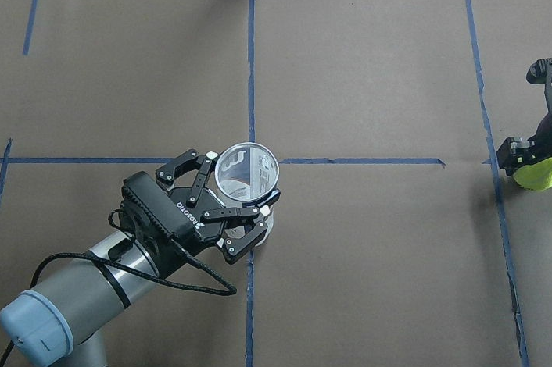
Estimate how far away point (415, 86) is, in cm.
94.7
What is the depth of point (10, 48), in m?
0.97
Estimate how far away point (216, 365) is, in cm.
78.2
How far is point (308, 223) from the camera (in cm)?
85.7
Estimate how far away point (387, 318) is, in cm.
81.0
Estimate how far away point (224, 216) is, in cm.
62.6
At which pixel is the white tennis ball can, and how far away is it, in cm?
(246, 172), 74.7 cm
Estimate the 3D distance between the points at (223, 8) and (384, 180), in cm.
43.9
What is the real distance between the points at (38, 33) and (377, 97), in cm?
61.1
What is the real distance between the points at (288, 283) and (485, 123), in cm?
43.8
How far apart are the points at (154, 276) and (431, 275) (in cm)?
44.5
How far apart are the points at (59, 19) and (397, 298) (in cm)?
76.3
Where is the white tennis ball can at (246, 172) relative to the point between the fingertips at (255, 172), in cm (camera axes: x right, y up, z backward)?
-1.3, 0.7, -6.9
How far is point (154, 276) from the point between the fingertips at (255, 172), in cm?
18.6
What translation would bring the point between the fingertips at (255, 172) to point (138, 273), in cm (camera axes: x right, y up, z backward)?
-12.0, -11.7, 10.6
